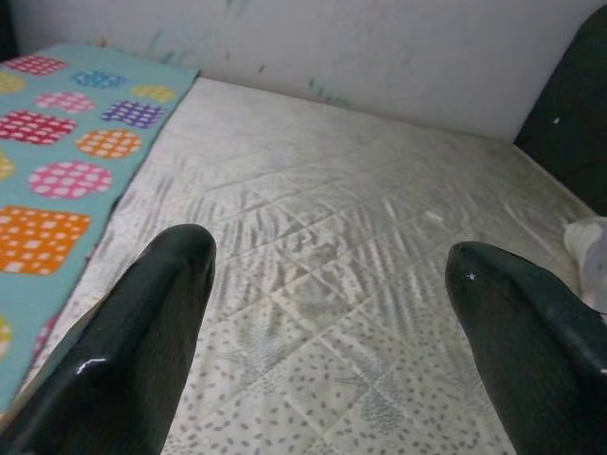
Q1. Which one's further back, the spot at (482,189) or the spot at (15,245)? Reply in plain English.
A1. Between the spot at (482,189) and the spot at (15,245), the object deeper in the scene is the spot at (482,189).

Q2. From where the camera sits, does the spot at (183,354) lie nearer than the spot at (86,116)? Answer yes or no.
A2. Yes.

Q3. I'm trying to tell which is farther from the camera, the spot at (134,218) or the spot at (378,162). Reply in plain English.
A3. As for the spot at (134,218) and the spot at (378,162), the farther away is the spot at (378,162).

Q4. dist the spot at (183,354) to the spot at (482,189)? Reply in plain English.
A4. As the crow flies, the spot at (183,354) to the spot at (482,189) is 45.7 inches.

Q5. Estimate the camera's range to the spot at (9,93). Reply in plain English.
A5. The z-distance from the camera to the spot at (9,93) is 34.8 inches.

